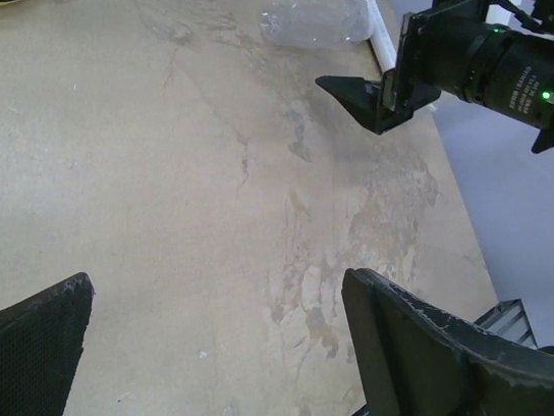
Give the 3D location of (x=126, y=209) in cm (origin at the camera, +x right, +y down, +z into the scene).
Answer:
(-10.3, 0.1, 29.4)

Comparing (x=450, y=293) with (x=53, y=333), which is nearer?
(x=53, y=333)

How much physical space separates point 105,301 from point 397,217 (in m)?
0.376

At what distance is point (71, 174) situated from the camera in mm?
273

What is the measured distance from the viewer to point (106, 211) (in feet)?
0.927

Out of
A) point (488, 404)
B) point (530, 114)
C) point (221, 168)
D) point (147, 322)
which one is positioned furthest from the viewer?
point (221, 168)

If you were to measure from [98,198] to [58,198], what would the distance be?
0.084 feet

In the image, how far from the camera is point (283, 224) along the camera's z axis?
0.399 meters

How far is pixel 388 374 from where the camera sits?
11.1 centimetres

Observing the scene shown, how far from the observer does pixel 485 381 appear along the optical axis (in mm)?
72

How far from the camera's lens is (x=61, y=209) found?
263 mm

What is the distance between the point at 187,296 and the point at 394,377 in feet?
0.728

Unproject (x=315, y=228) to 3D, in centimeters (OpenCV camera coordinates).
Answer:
(3.6, 2.0, 42.8)

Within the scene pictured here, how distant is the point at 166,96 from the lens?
346mm

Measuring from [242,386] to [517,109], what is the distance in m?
0.278

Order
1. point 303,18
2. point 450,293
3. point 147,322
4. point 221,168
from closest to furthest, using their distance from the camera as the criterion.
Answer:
point 147,322
point 221,168
point 303,18
point 450,293

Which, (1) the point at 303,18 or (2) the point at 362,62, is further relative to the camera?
(2) the point at 362,62

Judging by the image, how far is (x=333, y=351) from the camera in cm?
39.7

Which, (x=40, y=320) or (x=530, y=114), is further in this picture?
(x=530, y=114)

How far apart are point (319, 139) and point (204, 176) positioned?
6.70 inches

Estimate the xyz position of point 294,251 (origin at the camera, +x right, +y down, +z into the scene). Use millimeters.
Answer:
(15, 39, 399)

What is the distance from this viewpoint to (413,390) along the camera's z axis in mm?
97

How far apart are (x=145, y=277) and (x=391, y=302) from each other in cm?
21.3
